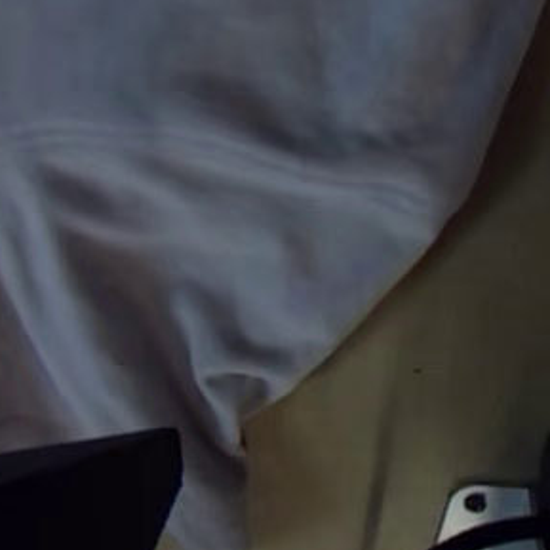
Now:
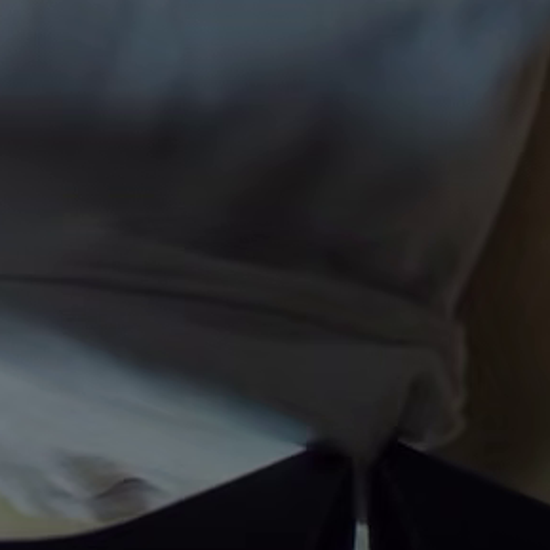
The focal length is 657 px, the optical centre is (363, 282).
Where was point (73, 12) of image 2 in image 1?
out of view
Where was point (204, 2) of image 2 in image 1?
out of view
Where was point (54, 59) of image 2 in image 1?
out of view
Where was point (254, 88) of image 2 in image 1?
out of view
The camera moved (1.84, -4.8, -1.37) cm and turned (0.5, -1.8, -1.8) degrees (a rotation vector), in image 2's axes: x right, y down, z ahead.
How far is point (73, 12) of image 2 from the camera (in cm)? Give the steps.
In image 1: out of view, so can't triangulate
Depth by eye ≈ 11.6 cm
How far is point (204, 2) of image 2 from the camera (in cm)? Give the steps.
In image 1: out of view, so can't triangulate
Depth by eye ≈ 11.4 cm
